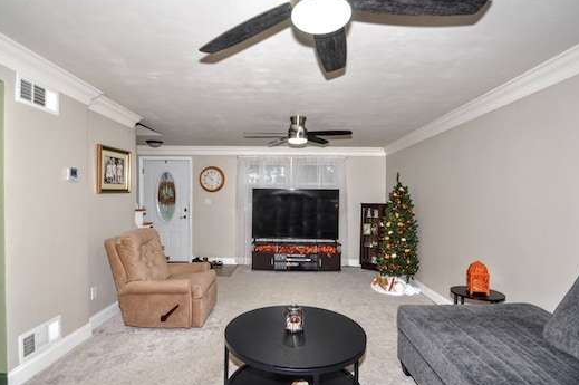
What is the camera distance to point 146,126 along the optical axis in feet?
15.2

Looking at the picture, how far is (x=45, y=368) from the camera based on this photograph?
243 cm

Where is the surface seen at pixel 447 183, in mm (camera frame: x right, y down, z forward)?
(1996, -103, 4101)

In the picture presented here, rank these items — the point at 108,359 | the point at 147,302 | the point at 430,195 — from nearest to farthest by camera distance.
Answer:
the point at 108,359
the point at 147,302
the point at 430,195

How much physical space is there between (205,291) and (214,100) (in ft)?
6.65

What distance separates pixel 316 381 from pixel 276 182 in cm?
503

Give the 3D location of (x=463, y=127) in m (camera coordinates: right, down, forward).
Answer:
(2.00, -0.74, 3.78)

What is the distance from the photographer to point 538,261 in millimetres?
2630

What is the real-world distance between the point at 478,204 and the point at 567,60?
1538mm

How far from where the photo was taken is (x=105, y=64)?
246 cm

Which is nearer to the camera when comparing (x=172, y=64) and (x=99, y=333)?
(x=172, y=64)

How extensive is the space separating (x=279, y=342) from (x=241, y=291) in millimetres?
2805

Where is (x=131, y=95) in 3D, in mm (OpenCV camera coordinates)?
(-1588, -964, 3203)

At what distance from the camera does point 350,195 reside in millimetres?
6642

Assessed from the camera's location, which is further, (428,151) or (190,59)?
(428,151)

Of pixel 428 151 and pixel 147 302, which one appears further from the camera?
pixel 428 151

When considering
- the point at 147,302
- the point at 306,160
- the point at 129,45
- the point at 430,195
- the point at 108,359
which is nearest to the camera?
the point at 129,45

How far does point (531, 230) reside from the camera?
2.72 m

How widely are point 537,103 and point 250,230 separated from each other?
4.96m

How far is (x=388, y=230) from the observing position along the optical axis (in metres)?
4.87

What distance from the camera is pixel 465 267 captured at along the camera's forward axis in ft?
12.0

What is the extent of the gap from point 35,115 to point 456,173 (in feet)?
13.9

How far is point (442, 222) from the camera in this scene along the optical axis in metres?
4.23
